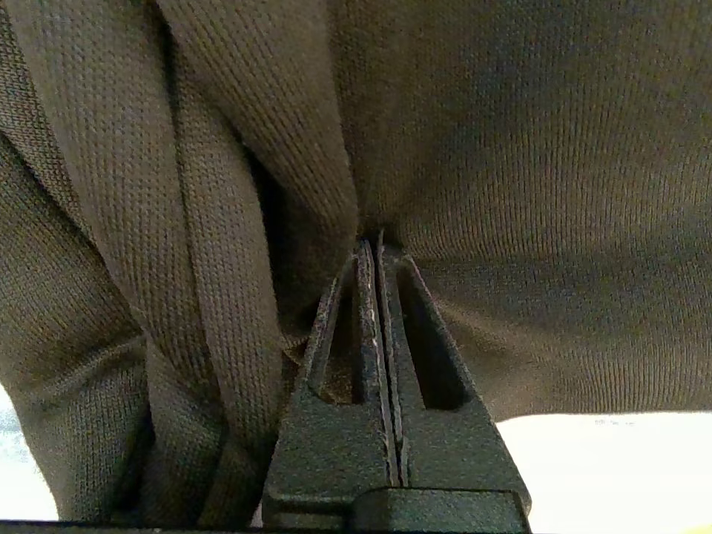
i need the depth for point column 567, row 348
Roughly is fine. 158mm
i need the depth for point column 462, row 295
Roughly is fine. 143mm
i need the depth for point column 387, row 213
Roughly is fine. 125mm
